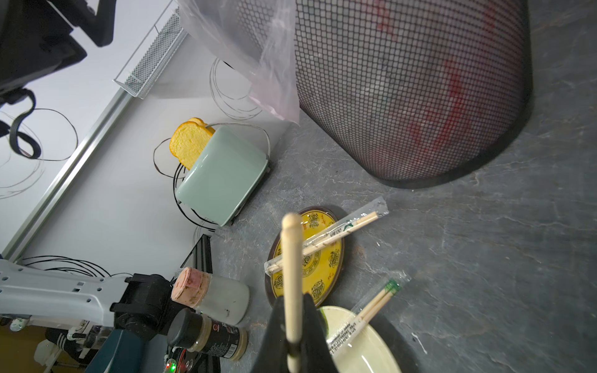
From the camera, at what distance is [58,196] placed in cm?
51.7

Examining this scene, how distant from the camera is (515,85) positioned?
17.6cm

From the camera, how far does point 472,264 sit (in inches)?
7.00

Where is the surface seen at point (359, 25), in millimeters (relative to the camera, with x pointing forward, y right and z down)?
(130, 37, -93)

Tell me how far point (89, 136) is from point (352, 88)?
0.675 m

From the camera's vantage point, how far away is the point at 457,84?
156mm

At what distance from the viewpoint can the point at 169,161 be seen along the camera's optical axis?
2.046ft

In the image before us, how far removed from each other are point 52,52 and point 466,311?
0.399 meters

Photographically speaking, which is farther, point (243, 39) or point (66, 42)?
point (66, 42)

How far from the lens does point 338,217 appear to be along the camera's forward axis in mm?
313

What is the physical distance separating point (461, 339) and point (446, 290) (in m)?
0.033

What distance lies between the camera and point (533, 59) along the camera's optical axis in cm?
22.8

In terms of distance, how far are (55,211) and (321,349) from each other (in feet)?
2.649

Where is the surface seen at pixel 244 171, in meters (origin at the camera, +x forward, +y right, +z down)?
(0.536, -0.139, -0.035)

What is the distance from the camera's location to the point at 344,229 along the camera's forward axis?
260 mm

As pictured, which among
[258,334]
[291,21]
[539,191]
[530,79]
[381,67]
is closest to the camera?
[291,21]

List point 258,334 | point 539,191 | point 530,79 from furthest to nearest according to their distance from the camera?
point 258,334 > point 530,79 > point 539,191

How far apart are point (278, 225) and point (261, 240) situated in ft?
0.171

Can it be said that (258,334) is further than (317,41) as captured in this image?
Yes

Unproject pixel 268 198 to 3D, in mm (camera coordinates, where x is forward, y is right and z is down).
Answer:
(510, -74, 27)

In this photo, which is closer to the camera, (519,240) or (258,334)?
(519,240)

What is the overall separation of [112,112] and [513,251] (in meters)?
0.770

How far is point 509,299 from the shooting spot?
0.505 feet
